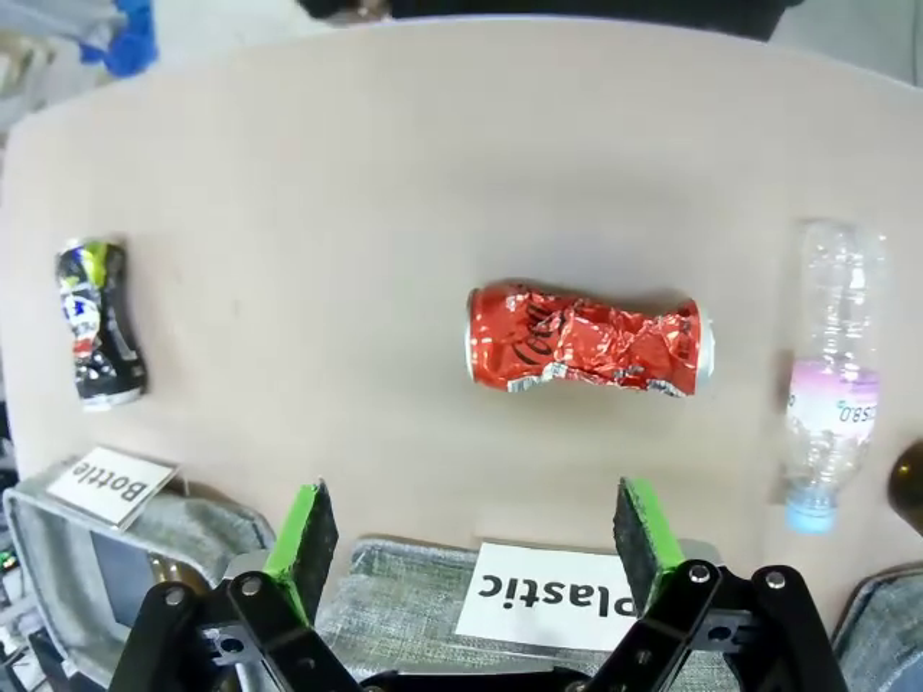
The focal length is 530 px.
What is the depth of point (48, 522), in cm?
39.2
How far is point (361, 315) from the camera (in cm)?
32.4
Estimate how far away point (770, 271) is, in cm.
26.0
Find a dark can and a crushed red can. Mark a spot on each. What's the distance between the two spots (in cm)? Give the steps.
Dark can: at (100, 322), depth: about 33.7 cm
Crushed red can: at (584, 339), depth: about 25.4 cm
Offset in the image plane: about 33.8 cm
Depth offset = 33.7 - 25.4 = 8.3 cm
Straight-line distance = sqrt(offset in the image plane^2 + depth offset^2) = sqrt(33.8^2 + 8.3^2) = 34.8 cm
